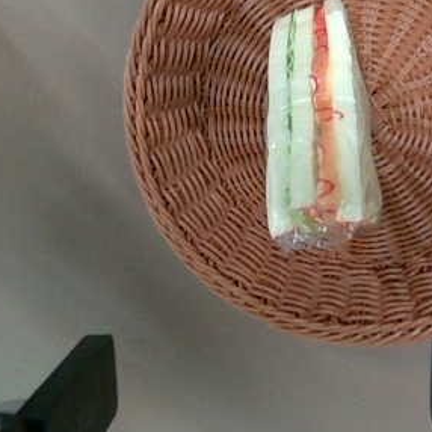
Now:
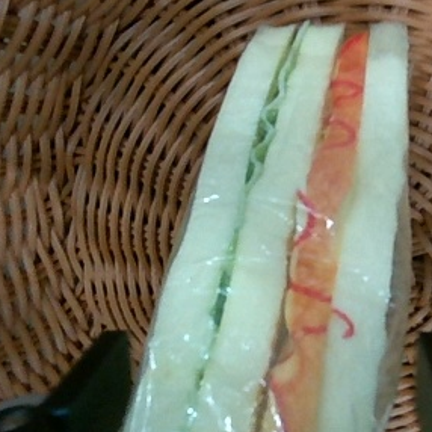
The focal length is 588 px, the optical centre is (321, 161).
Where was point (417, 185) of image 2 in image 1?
[372, 69]
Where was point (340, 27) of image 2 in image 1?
[312, 7]
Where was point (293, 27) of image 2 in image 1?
[291, 14]
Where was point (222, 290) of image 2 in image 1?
[289, 119]
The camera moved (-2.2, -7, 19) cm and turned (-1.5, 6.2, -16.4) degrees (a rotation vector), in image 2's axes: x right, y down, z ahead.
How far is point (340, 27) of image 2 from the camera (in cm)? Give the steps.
Same point in image 1: (312, 7)
Lens distortion: small
Corrected for the turn = (312, 7) rotated by (1.5, -6.2, 16.4) degrees = (295, -15)
Shift in x = 295 - 340 = -45 px
Pixels from centre = 295 - 321 = -26 px
Depth = (focal length · move right - pixels from centre · move ahead) / shift = (588 · (-2.2) - (-26) · 19) / (-45) = (-1293.6 - (-494)) / (-45) = -799.6 / (-45) = 17.8 cm
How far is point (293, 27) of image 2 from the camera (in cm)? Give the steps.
Same point in image 1: (291, 14)
Lens distortion: small
Corrected for the turn = (291, 14) rotated by (1.5, -6.2, 16.4) degrees = (273, -15)
Shift in y = -15 - 27 = -42 px
Pixels from centre = -15 - 161 = -176 px
Depth = (focal length · move down - pixels from centre · move ahead) / shift = (588 · (-7) - (-176) · 19) / (-42) = (-4116 - (-3344)) / (-42) = -772 / (-42) = 18.4 cm
